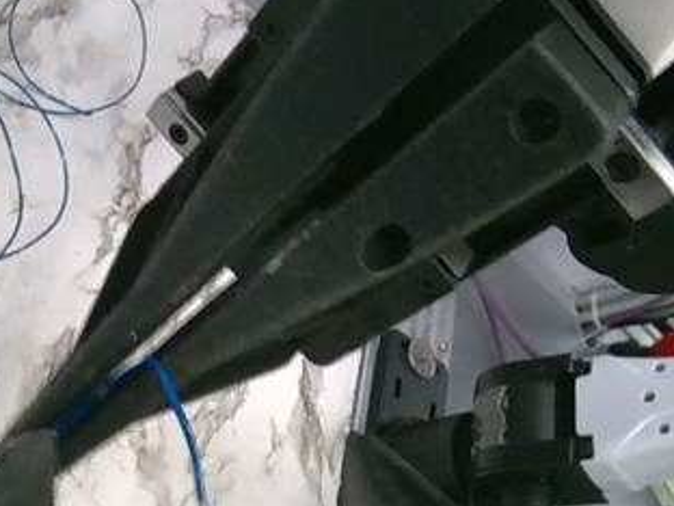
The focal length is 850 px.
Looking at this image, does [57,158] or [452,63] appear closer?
[452,63]

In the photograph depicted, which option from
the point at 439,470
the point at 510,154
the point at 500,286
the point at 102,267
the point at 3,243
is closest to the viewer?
the point at 510,154

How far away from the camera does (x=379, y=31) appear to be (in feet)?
0.478

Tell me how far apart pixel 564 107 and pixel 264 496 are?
38.1 centimetres

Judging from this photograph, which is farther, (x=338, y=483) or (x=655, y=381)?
(x=338, y=483)

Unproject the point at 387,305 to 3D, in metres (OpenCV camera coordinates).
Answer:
(0.011, 0.012, 0.194)

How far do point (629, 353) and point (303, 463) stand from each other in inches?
18.11

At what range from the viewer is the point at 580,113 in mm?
142

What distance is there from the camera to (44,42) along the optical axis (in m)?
0.462

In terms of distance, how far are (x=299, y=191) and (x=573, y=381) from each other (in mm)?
357

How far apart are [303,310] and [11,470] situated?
0.201 ft

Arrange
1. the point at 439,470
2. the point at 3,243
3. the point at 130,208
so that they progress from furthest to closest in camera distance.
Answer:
the point at 439,470 > the point at 130,208 > the point at 3,243

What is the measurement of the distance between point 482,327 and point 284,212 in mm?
581

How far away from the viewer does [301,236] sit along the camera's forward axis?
0.155 m

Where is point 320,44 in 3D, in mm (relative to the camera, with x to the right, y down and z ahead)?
(-3, -35, 148)

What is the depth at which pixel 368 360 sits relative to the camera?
591 mm

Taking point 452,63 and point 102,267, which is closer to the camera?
point 452,63

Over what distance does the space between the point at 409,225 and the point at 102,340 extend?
0.194 ft

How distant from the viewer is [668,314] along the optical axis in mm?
853

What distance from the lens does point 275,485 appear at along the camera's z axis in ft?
1.595

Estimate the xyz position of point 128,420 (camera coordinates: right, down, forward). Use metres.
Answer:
(-0.040, 0.032, 0.156)

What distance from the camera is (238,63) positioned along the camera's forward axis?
20.0 centimetres

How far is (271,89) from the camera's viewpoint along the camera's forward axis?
15.1 centimetres
